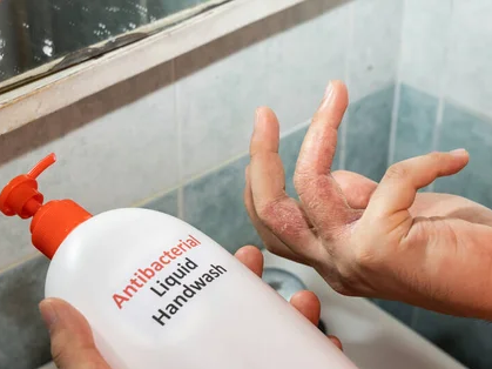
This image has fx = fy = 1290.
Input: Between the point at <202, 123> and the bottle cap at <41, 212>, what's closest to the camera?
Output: the bottle cap at <41, 212>
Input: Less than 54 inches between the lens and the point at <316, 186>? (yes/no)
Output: yes
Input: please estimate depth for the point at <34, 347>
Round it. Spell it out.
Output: thirty-four inches
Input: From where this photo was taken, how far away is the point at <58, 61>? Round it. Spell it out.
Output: thirty inches
